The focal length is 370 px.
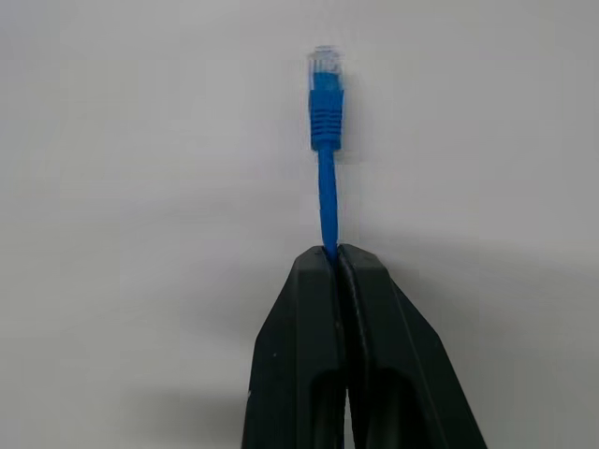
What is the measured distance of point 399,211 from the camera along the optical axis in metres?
0.101

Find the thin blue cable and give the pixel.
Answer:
(326, 187)

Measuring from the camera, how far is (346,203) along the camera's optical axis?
0.103 m

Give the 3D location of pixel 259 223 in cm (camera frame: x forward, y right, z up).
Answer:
(10.5, -1.0, 0.0)

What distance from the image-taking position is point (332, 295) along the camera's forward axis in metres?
0.071

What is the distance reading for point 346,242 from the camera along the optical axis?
10.2 cm

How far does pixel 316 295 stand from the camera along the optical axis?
7.0 centimetres

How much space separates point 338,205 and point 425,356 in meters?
0.051

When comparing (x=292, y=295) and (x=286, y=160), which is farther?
(x=286, y=160)

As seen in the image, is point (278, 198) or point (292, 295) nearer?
point (292, 295)

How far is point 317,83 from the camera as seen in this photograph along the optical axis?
3.76 inches

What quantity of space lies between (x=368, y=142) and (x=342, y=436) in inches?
2.88

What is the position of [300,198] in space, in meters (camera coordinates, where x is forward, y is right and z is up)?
(0.104, 0.002, 0.007)

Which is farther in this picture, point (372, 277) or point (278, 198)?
point (278, 198)

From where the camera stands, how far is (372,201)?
0.336 feet

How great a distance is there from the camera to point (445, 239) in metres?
0.099
